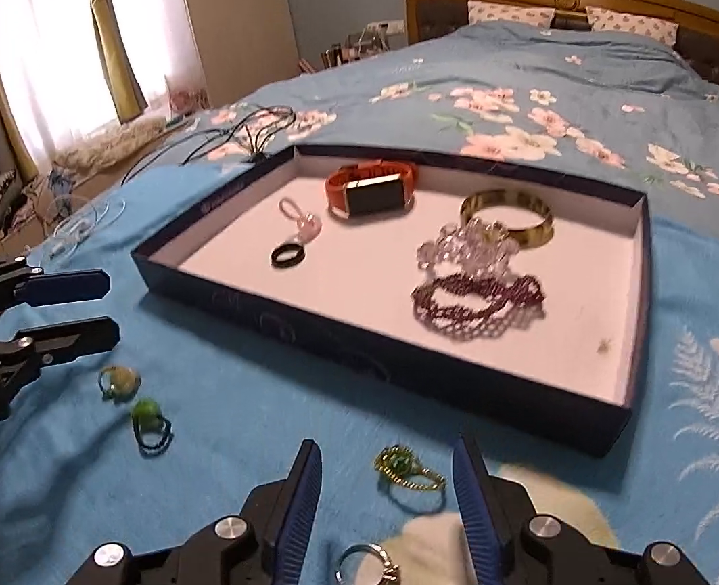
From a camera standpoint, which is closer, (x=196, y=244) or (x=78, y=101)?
(x=196, y=244)

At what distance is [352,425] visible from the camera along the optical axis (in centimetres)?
16.2

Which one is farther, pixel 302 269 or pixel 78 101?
pixel 78 101

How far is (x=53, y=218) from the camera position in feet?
5.454

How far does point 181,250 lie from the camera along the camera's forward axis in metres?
0.292

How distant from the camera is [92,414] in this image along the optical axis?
7.45 inches

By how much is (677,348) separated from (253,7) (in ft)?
9.681

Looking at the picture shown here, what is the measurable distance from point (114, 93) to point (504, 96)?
7.688 ft

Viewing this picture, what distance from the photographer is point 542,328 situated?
0.611ft

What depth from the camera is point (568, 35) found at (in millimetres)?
1423

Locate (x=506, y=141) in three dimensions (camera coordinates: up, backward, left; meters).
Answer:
(0.212, -0.519, -0.196)

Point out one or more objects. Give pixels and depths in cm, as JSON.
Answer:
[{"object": "tray", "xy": [383, 353], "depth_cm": 16.2}]

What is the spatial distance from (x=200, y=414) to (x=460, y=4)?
2.334m

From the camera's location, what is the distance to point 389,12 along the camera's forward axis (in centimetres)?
213.3

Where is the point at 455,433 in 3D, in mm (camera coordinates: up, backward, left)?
(-54, -150, -37)

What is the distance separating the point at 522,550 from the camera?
66 millimetres

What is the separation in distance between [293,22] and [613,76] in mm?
2260

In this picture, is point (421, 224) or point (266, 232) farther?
point (266, 232)
